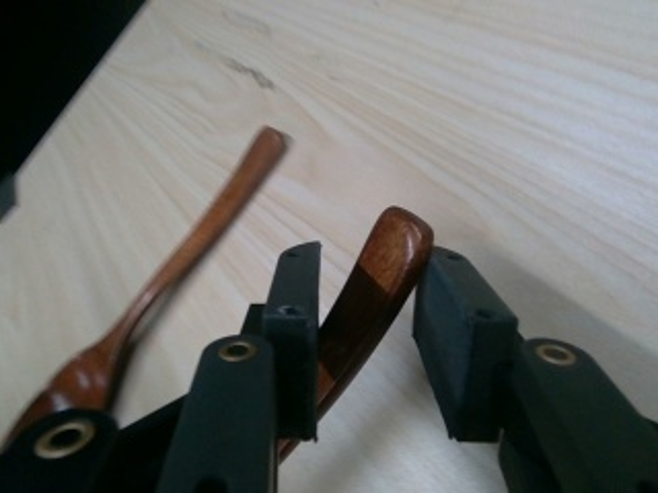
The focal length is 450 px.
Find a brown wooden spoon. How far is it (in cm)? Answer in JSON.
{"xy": [395, 251], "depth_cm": 9.3}
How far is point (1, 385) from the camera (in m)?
0.241
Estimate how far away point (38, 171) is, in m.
0.332
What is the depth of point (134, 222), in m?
0.231
